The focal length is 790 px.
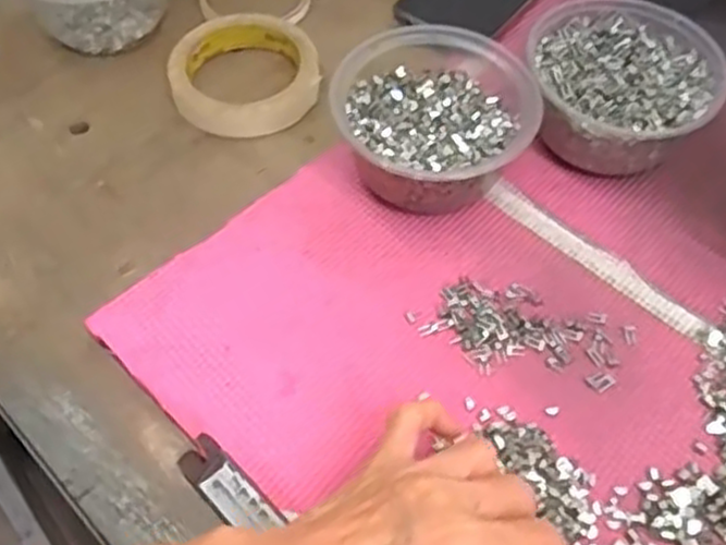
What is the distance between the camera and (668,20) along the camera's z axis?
1.614ft

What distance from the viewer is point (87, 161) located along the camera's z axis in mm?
499

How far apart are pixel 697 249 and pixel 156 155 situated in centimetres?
33.4

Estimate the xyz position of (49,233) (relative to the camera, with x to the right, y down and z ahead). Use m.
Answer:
(-0.186, -0.023, 0.470)

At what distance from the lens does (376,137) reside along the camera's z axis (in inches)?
17.11

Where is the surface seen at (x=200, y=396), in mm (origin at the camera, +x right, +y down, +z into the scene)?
(-82, 62, 402)

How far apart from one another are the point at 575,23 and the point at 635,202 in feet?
0.39

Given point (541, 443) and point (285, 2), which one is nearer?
point (541, 443)

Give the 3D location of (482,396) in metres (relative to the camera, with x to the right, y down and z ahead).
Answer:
(0.061, 0.063, 0.404)

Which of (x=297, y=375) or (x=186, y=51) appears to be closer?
(x=297, y=375)

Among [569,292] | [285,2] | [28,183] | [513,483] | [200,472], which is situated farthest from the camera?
[285,2]

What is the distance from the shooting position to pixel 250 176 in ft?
1.62

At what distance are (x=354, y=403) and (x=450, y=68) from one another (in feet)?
0.71

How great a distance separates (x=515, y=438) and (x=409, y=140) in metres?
0.17

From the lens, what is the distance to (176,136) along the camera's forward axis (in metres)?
0.51

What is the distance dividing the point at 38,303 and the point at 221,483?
0.16 m

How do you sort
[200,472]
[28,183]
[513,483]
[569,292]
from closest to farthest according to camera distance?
[513,483] → [200,472] → [569,292] → [28,183]

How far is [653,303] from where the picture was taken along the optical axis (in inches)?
17.28

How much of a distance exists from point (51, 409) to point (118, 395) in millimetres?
33

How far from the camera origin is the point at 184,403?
1.313ft

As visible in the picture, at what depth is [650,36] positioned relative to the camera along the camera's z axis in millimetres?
493

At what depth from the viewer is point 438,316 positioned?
0.43 metres

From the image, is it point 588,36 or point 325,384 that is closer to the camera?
point 325,384
